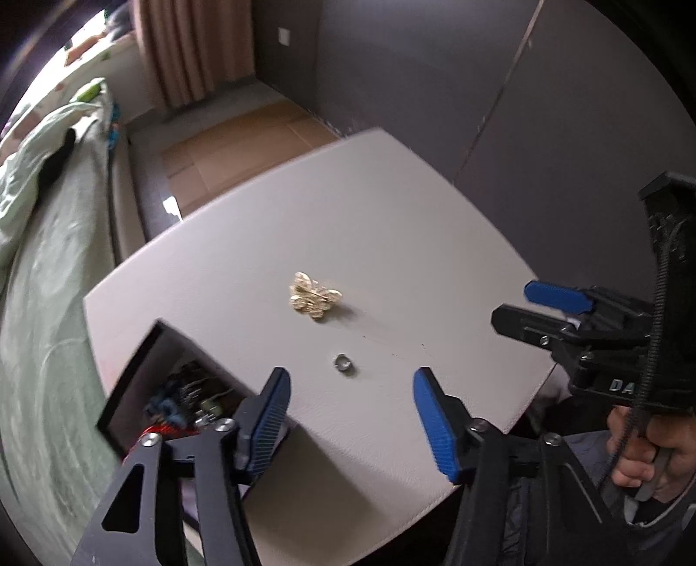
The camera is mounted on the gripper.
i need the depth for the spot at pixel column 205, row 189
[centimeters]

79.7 centimeters

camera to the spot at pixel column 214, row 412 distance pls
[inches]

6.0 inches

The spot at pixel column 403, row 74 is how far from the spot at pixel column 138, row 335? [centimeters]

81.8 centimeters

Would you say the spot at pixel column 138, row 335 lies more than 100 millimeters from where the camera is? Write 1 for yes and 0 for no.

1

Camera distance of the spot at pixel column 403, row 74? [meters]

0.529 meters

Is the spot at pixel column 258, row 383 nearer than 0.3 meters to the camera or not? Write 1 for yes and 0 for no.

1

